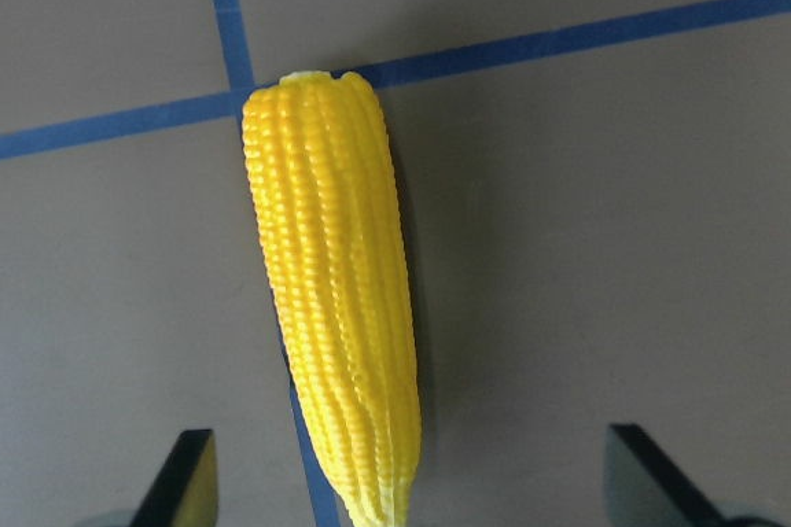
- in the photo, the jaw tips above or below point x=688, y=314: below
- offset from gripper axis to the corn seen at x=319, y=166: 2.5 cm left / 6.7 cm up
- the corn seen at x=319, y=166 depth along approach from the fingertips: 6.4 cm
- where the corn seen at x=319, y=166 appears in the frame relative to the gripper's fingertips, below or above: above
